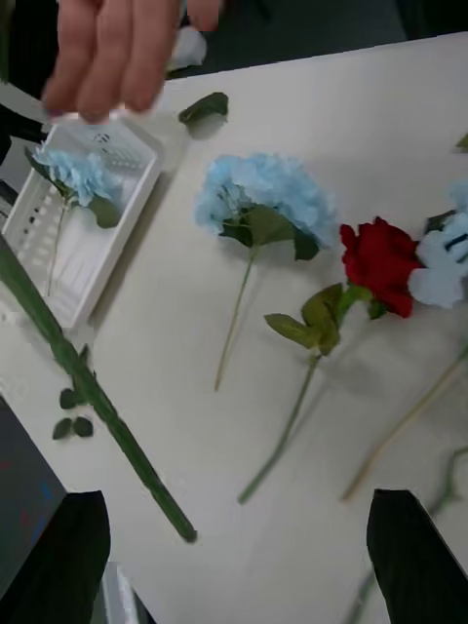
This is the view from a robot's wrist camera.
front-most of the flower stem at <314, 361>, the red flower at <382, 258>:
The red flower
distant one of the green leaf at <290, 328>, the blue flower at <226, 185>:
The blue flower
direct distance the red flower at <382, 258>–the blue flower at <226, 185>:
19.9 centimeters
